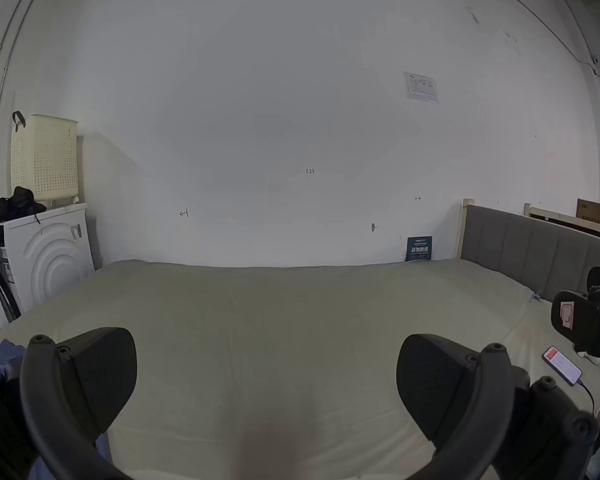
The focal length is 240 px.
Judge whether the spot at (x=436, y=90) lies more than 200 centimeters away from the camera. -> Nope
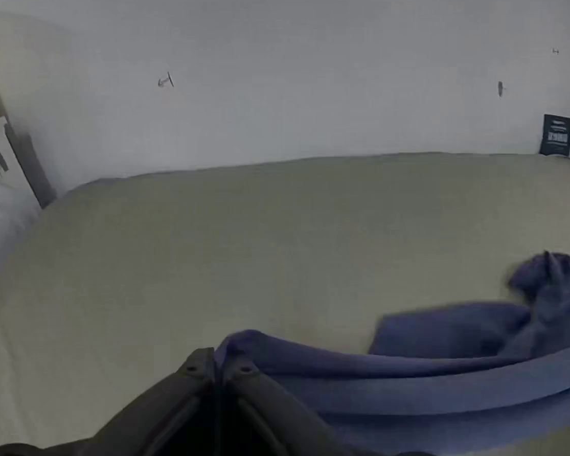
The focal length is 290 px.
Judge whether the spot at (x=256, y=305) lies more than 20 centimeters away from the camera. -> Yep
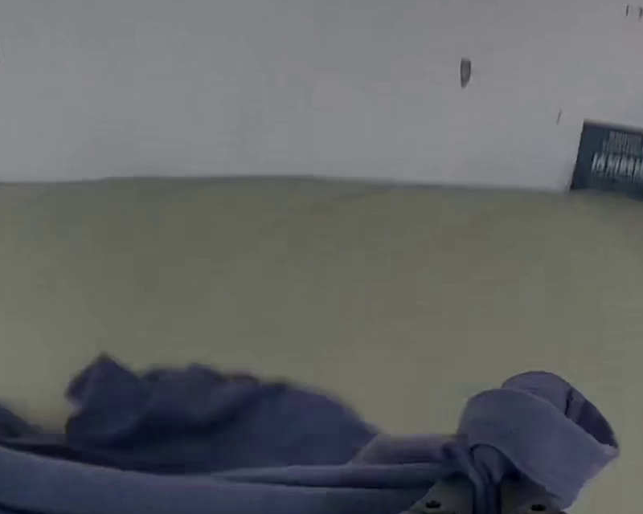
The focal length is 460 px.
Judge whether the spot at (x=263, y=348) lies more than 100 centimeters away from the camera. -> Nope
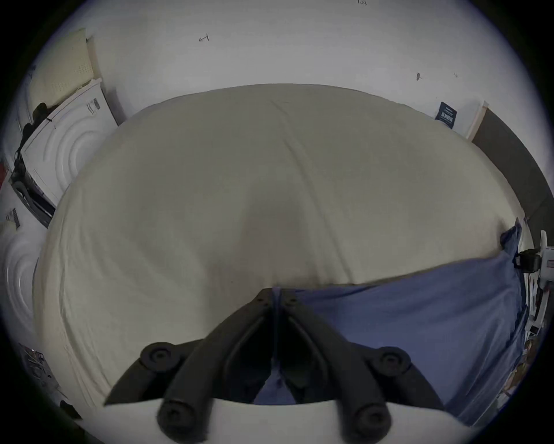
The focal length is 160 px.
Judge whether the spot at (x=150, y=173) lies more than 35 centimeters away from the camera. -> Nope
